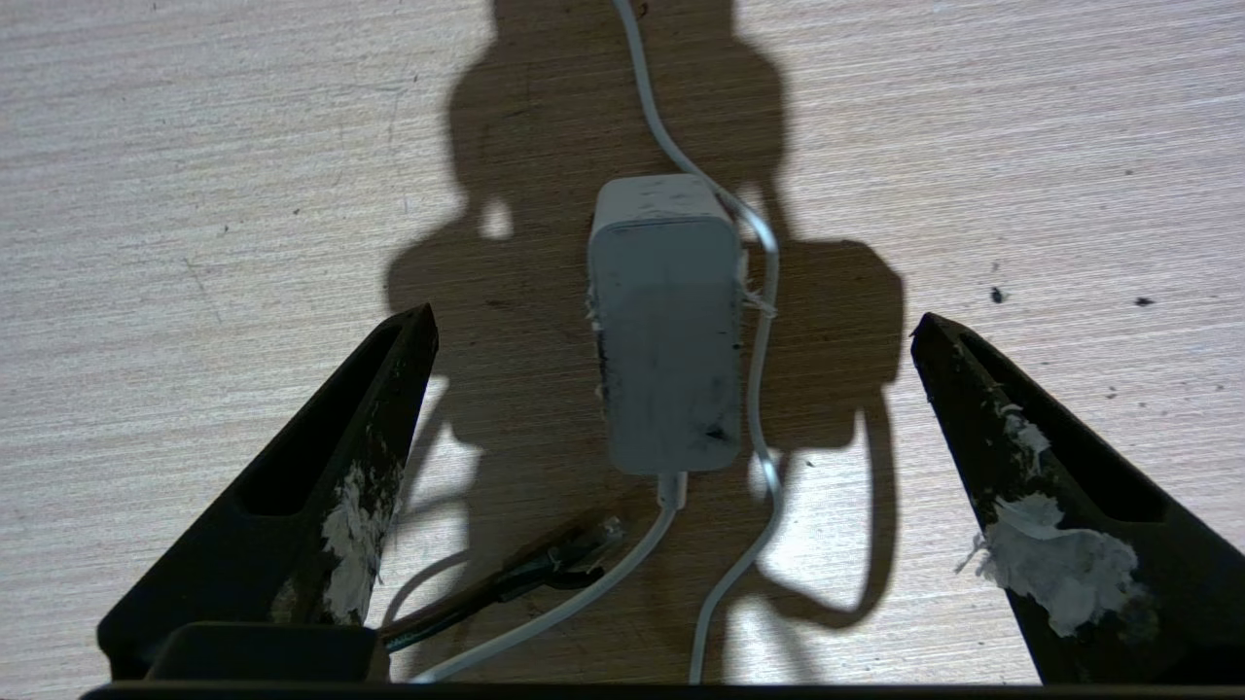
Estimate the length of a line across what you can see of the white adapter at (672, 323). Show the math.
Physical size ≈ 2.8 cm
Edge pixels: (595, 325), (739, 322)
Size in pixels = √((739 − 595)² + (325 − 322)²) = 144 px
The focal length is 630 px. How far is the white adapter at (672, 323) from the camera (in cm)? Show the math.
Depth = focal length × physical size / size in pixels = 630 × 2.8 / 144 = 12.2 cm
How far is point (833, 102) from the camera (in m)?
0.172
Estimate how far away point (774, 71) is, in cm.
17.1
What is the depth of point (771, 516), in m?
0.189
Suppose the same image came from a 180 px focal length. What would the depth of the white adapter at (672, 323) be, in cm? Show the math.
Depth = focal length × physical size / size in pixels = 180 × 2.8 / 144 = 3.5 cm
